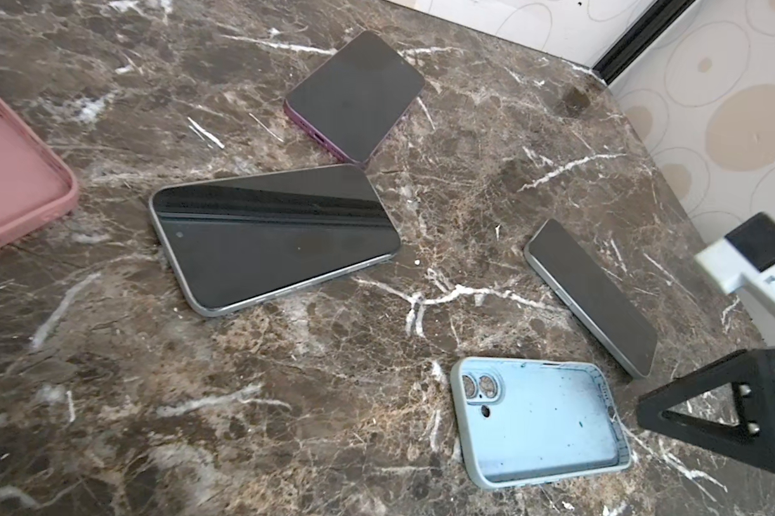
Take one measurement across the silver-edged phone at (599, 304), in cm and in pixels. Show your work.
True size ≈ 14.8 cm
Endpoints: (535, 233), (651, 362)
Size in pixels = √((651 − 535)² + (362 − 233)²) = 173 px
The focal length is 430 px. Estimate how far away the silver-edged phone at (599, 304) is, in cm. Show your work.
Distance = focal length × true size ÷ size in pixels = 430 × 14.8 ÷ 173 = 36.8 cm
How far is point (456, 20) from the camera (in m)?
0.542
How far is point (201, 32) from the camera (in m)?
0.298
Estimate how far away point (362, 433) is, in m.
0.231
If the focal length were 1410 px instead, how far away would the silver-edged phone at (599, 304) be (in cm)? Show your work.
Distance = focal length × true size ÷ size in pixels = 1410 × 14.8 ÷ 173 = 120.6 cm
